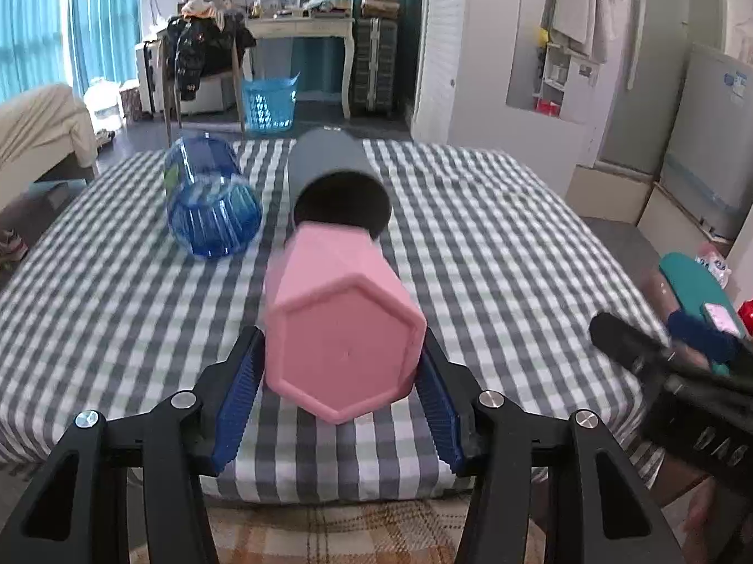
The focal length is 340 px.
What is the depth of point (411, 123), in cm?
198.0
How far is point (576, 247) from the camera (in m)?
0.268
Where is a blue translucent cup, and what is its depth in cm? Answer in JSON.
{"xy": [214, 210], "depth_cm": 22.0}
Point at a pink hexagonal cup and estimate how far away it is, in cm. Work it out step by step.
Location: (343, 324)
Edge pixels: (264, 316), (423, 335)
Span in the image = sqrt((423 - 264)**2 + (335 - 316)**2) = 160 px
Real span ~ 4.7 cm
Distance from the camera = focal length * real span / span in the image = 340 * 4.7 / 160 = 10.0 cm
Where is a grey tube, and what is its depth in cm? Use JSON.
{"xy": [334, 185], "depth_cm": 27.4}
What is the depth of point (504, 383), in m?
0.165
